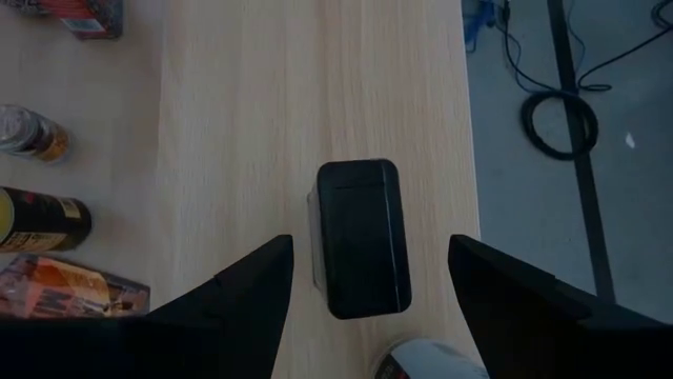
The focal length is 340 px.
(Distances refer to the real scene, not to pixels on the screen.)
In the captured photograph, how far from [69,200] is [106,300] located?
0.097m

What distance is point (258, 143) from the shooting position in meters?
0.209

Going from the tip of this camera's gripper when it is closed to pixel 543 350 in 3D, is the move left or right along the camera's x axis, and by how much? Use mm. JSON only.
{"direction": "right", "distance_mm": 28}

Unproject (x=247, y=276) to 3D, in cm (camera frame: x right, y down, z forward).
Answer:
(-2.0, 1.9, 7.4)

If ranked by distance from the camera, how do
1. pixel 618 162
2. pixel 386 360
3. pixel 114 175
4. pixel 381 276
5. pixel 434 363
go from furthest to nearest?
1. pixel 618 162
2. pixel 114 175
3. pixel 386 360
4. pixel 434 363
5. pixel 381 276

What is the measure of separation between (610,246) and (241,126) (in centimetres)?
149.3

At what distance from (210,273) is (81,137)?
0.247 metres

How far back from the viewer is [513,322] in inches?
2.87

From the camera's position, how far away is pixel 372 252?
127mm

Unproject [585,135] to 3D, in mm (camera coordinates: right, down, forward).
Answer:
(939, -213, 1295)

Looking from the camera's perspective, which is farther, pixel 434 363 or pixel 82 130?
pixel 82 130

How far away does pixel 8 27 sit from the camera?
33.7cm

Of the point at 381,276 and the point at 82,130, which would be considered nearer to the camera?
the point at 381,276

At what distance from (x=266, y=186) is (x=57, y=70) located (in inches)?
11.67

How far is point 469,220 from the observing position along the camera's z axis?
0.725 ft

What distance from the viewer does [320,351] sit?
7.74 inches

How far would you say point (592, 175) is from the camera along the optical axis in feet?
4.180

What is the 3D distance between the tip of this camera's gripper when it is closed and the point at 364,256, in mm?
18

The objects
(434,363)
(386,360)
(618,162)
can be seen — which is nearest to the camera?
(434,363)

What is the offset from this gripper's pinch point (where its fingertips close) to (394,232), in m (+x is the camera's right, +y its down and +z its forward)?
(0.010, -0.003, 0.020)

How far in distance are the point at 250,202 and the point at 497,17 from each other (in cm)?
147.5

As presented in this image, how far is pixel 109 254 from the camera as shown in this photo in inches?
12.61

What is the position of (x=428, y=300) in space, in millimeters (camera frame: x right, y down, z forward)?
(54, 67, 209)

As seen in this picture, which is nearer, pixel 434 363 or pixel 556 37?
pixel 434 363

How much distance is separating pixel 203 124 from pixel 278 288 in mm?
151

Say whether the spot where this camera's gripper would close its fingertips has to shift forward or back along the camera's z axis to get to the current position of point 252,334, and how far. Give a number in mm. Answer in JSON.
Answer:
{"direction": "back", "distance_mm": 38}

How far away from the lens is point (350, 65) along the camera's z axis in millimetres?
225
